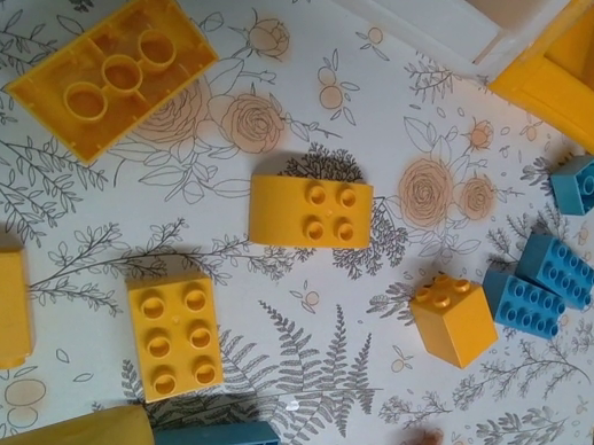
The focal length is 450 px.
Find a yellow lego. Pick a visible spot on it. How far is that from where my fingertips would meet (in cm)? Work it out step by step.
Where the fingertips would meet: pixel (372, 423), depth: about 9.4 cm
Yellow lego: pixel (101, 84), depth: about 15.8 cm
Ahead = object depth - fingertip depth = 15.8 - 9.4 = 6.4 cm
Right of the fingertips: about -9.5 cm
Down from the fingertips: about -9.7 cm
Straight-line distance = sqrt(ahead^2 + right^2 + down^2) = sqrt(6.4^2 + (-9.5)^2 + (-9.7)^2) = 15.0 cm
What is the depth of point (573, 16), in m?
0.209
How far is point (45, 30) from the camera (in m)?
0.162
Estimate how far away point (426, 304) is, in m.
0.255
